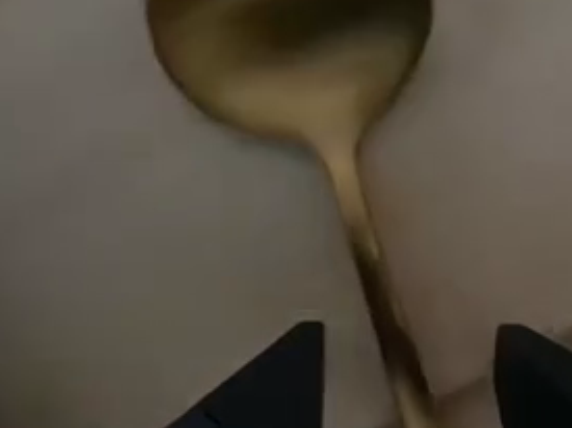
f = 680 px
the surface at (x=323, y=86) → the surface at (x=148, y=100) length ... 1 inch
Euclidean the surface at (x=34, y=362)–the surface at (x=548, y=348) ... 3 inches
depth to the surface at (x=548, y=348) ... 3 inches
camera depth of the surface at (x=34, y=362) ... 5 inches
camera range to the surface at (x=323, y=86) ... 4 inches
camera range to the surface at (x=211, y=246) ... 4 inches
Distance (the surface at (x=523, y=293), the surface at (x=240, y=42)) ... 2 inches
the surface at (x=240, y=42) distance from viewpoint ... 4 inches
